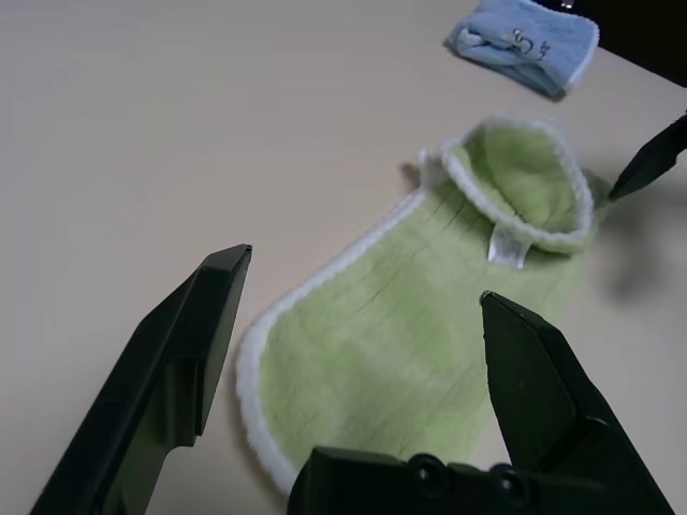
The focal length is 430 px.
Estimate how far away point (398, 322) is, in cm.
22.7
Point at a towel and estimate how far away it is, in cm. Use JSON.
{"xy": [366, 359], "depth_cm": 21.3}
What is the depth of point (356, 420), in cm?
19.8
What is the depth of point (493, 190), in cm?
29.9
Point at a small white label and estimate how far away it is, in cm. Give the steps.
Location: (507, 251)
Endpoints: (490, 241), (525, 253)
Size in pixels = sqrt((525 - 490)^2 + (253 - 241)^2) = 37 px
True size ≈ 2.4 cm
Depth = focal length * true size / size in pixels = 430 * 2.4 / 37 = 27.9 cm
